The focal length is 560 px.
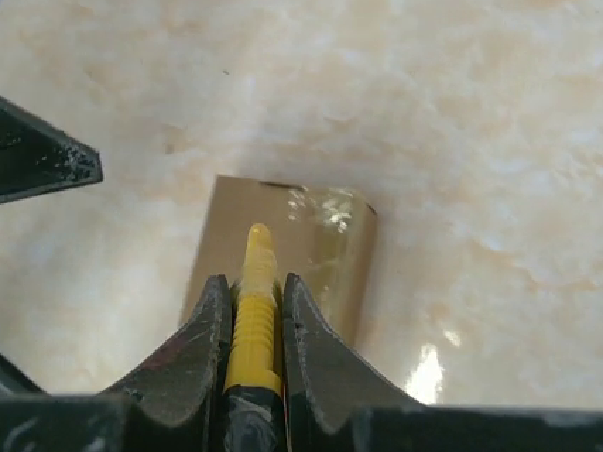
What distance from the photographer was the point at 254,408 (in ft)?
0.30

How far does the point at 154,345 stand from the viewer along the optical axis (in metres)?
0.44

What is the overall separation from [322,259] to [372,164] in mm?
102

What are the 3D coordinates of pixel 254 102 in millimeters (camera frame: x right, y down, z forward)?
(-39, -103, 457)

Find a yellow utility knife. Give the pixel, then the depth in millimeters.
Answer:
(253, 345), 107 millimeters

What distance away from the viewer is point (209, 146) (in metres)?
0.46

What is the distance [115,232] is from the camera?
476 mm

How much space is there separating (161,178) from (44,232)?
0.432ft

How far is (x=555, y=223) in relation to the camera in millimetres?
357

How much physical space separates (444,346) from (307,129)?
19.1 cm

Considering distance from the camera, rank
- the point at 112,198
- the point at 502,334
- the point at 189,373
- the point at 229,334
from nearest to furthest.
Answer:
the point at 189,373, the point at 229,334, the point at 502,334, the point at 112,198

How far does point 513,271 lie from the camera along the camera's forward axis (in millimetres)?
359

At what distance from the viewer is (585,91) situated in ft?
1.21

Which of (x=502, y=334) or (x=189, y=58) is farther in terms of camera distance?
(x=189, y=58)

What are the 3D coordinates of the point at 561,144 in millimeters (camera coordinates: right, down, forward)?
(170, -53, 367)

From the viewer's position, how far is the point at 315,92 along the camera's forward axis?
17.32 inches

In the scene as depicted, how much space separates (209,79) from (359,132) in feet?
0.49

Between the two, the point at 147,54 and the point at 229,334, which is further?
the point at 147,54
